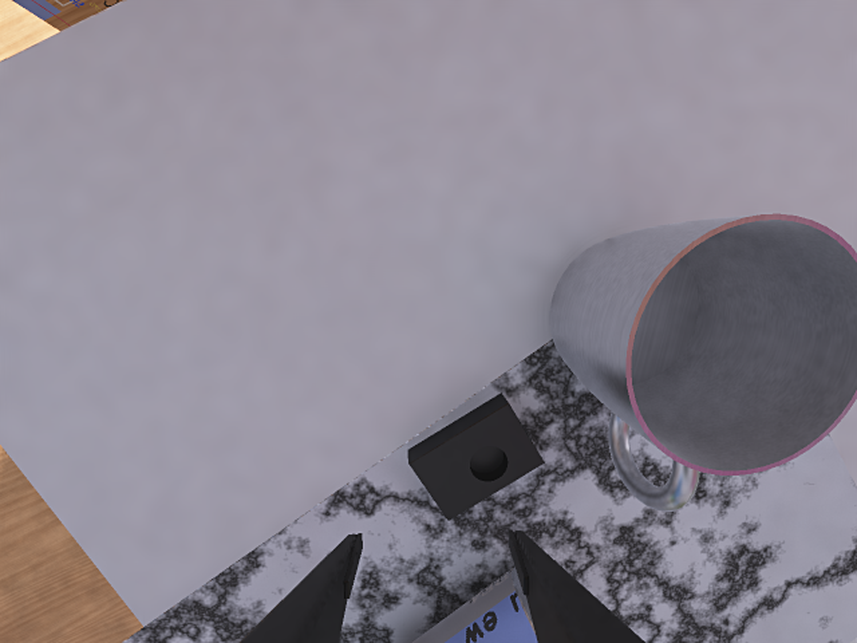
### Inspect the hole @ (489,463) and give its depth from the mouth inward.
0.8cm.

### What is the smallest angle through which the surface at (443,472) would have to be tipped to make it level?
0 degrees.

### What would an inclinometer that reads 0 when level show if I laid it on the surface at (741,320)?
85 degrees.

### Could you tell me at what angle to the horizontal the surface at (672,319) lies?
0 degrees.

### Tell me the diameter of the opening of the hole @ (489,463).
2.1cm.

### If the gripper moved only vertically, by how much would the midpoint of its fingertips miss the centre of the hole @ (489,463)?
5.3cm.

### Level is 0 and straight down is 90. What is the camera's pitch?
78 degrees.

